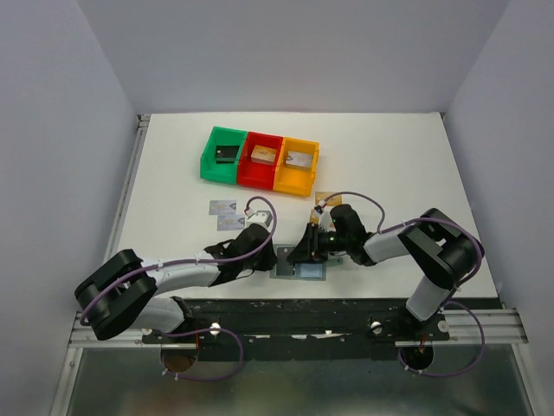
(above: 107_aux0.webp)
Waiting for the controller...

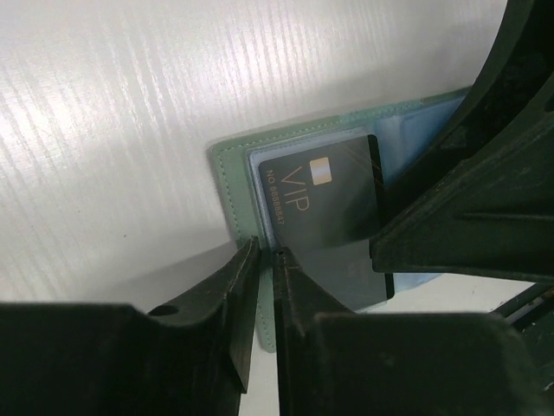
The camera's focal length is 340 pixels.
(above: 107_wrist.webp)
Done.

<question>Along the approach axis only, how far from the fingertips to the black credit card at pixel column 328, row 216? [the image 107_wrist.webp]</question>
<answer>About 1.7 cm.</answer>
